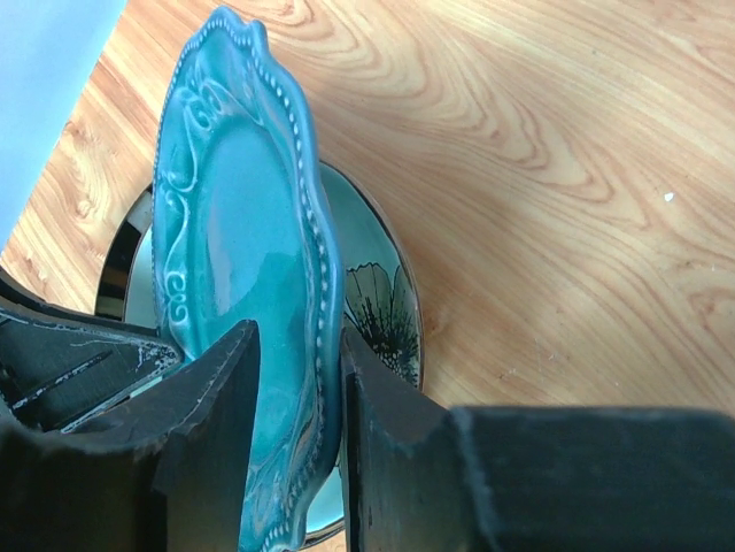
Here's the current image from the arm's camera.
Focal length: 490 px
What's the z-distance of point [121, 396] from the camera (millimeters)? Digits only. 226
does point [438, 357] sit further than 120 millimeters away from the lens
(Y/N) Y
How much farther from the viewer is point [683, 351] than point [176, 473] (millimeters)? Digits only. 142
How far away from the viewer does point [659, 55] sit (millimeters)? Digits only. 211
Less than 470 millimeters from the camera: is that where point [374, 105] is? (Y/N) Y
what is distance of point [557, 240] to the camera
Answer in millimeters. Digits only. 224
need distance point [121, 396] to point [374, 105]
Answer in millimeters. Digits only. 195
